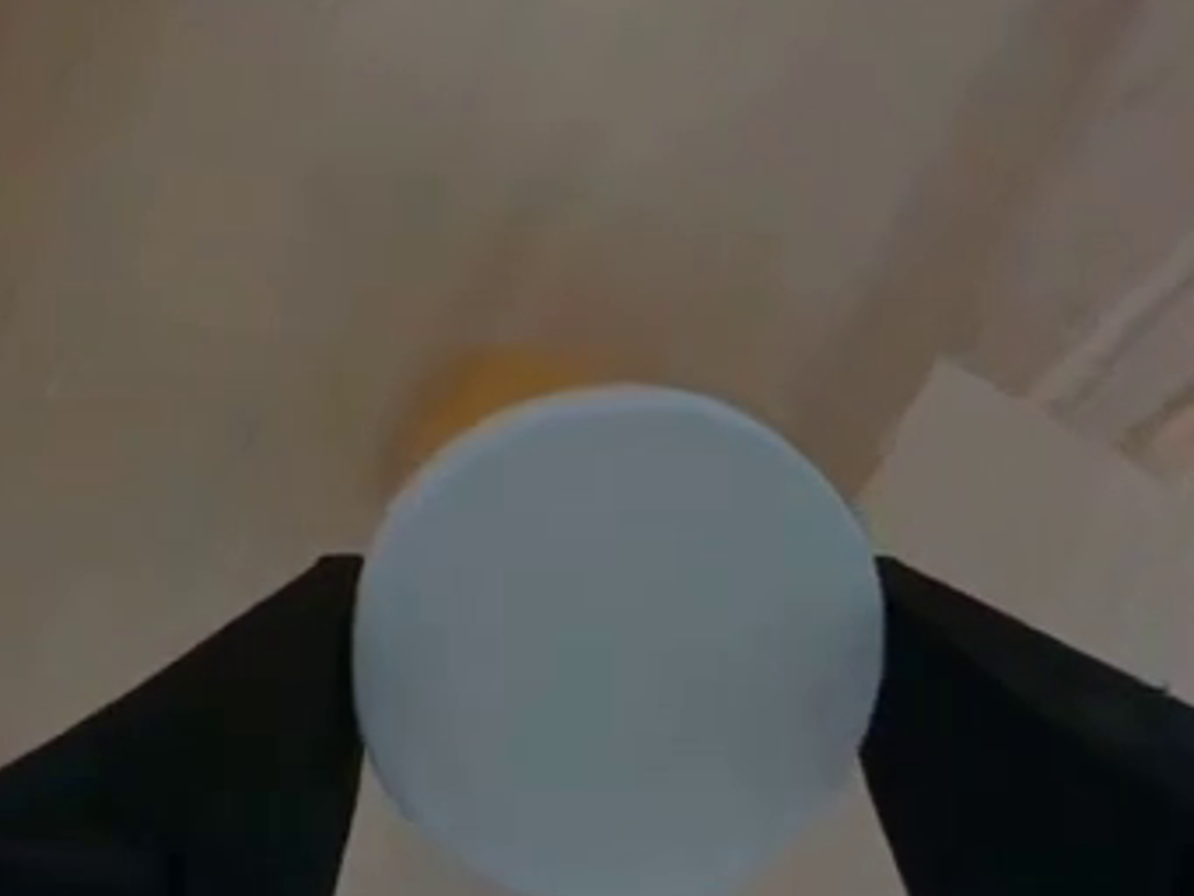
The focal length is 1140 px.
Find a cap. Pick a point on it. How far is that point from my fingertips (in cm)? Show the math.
Where the fingertips would meet: pixel (616, 621), depth ≈ 11.0 cm
Cap: pixel (618, 642), depth ≈ 9.2 cm
Forward = object depth - fingertip depth = 9.2 - 11.0 = -1.8 cm
Right of the fingertips ≈ -0.1 cm
Down from the fingertips ≈ -0.1 cm
Total distance = sqrt(forward^2 + right^2 + down^2) = sqrt((-1.8)^2 + (-0.1)^2 + (-0.1)^2) = 1.8 cm
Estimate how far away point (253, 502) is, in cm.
15.7
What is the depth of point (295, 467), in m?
0.157
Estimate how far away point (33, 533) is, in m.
0.155
